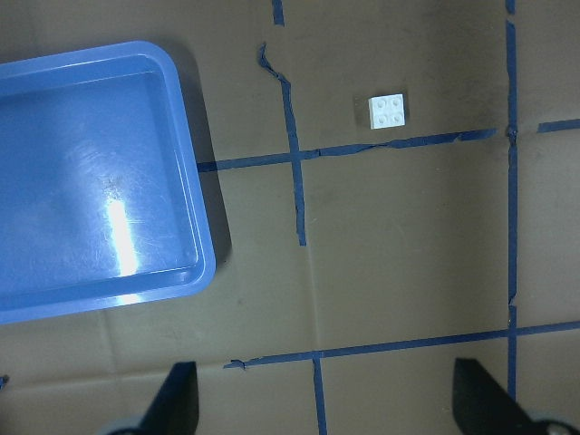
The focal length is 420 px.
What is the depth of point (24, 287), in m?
0.49
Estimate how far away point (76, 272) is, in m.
0.48
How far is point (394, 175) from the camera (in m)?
0.46
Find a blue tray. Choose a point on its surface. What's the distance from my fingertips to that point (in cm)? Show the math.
Where the fingertips would meet: pixel (322, 369), depth ≈ 16.0 cm
Blue tray: pixel (103, 219), depth ≈ 47.0 cm
Ahead = object depth − fingertip depth = 47.0 − 16.0 = 31.0 cm
Right of the fingertips ≈ -22.2 cm
Down from the fingertips ≈ -5.5 cm
Straight-line distance = √(ahead² + right² + down²) = √(31.0² + (-22.2)² + (-5.5)²) = 38.5 cm
